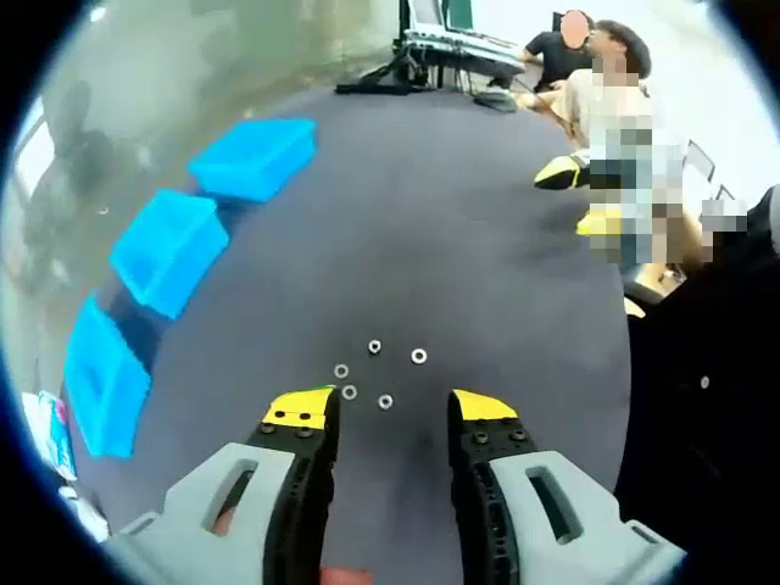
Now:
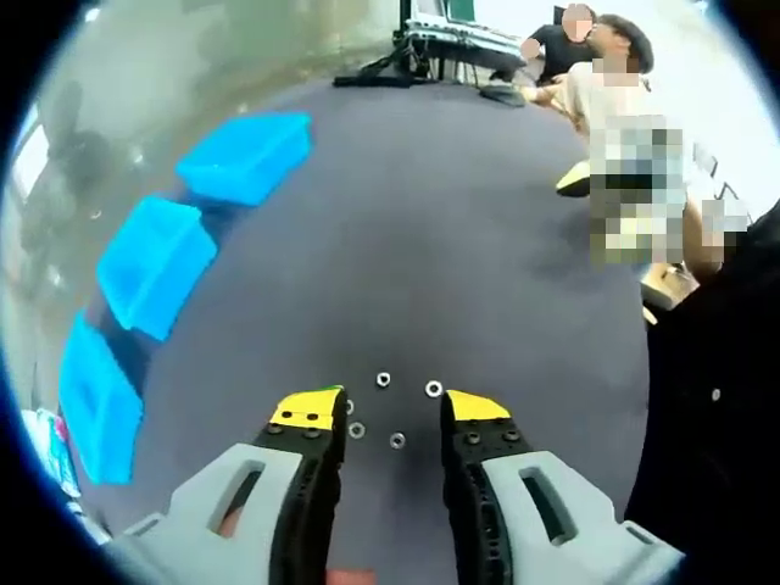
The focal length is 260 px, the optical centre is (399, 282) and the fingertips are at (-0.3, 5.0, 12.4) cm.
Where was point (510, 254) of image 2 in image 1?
[498, 249]
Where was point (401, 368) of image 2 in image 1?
[397, 356]
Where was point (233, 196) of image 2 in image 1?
[243, 193]
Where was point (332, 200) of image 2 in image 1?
[334, 199]
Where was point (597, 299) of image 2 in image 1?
[581, 290]
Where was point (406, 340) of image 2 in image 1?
[401, 330]
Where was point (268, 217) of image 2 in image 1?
[276, 214]
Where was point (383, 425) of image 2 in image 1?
[381, 411]
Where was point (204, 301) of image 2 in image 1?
[215, 287]
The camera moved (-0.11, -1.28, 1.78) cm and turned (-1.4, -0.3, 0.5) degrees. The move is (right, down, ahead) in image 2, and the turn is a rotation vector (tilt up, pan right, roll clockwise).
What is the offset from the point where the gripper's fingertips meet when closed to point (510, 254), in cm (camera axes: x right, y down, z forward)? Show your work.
Match in image 1: (498, 249)
Lens distortion: too large to triangulate
Estimated depth ≈ 20.2 cm
Right of the camera ≈ 9.2 cm
Down from the camera ≈ -2.3 cm
From the fingertips = (right, down, depth) − fingertips = (9.2, -2.3, 20.2) − (-0.3, 5.0, 12.4) = (9.5, -7.3, 7.8) cm
If I closed now, would that point be between the fingertips? no
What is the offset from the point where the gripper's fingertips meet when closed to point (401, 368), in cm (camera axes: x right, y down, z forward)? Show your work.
Match in image 1: (397, 356)
Lens distortion: too large to triangulate
Estimated depth ≈ 15.5 cm
Right of the camera ≈ 0.1 cm
Down from the camera ≈ 5.4 cm
From the fingertips = (right, down, depth) − fingertips = (0.1, 5.4, 15.5) − (-0.3, 5.0, 12.4) = (0.4, 0.4, 3.1) cm
If I closed now, would that point be between the fingertips? no
